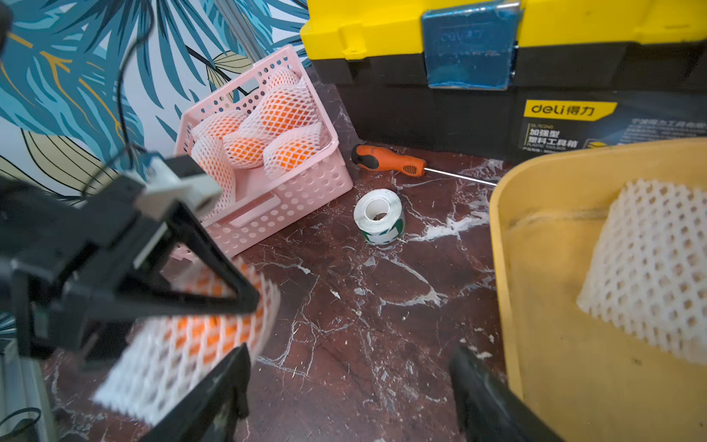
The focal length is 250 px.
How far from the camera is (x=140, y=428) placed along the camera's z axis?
0.899 feet

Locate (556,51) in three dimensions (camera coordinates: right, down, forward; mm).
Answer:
(134, -100, 159)

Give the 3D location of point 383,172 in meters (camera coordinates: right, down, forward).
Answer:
(0.049, -0.056, 0.333)

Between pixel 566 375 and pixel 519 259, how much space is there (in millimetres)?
83

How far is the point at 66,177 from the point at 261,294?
1.808 feet

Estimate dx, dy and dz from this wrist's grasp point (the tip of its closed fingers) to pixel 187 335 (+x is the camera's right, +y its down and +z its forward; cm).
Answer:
(-9.5, 1.4, 5.2)

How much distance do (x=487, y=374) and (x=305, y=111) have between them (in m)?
0.40

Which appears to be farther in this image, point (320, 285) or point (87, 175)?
point (87, 175)

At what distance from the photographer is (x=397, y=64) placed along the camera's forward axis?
228 mm

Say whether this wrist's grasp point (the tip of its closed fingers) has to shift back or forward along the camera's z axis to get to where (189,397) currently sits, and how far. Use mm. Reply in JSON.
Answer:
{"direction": "back", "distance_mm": 27}

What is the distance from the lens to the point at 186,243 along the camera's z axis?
0.15 metres

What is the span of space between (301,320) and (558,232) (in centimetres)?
25.9

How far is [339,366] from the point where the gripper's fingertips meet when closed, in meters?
0.16

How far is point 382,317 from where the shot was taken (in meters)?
0.24

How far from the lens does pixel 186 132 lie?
1.521 feet

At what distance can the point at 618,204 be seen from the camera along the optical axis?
0.607ft

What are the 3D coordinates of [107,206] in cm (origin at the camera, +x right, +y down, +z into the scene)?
(-12.1, -0.5, 12.5)

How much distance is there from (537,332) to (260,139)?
0.41 meters

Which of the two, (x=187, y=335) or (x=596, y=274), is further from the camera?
(x=596, y=274)

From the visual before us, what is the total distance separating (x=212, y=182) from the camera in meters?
0.22

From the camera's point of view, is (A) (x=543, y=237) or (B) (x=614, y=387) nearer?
(B) (x=614, y=387)

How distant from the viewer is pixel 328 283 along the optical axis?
0.28 m

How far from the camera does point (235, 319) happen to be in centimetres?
15.8

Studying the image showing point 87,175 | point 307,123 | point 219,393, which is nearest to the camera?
point 219,393

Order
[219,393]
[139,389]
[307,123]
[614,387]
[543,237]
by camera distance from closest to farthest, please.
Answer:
[219,393]
[139,389]
[614,387]
[543,237]
[307,123]

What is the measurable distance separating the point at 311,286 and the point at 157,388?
16.5 cm

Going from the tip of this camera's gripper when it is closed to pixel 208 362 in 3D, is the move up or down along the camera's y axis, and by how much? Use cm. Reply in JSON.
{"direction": "down", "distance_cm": 2.8}
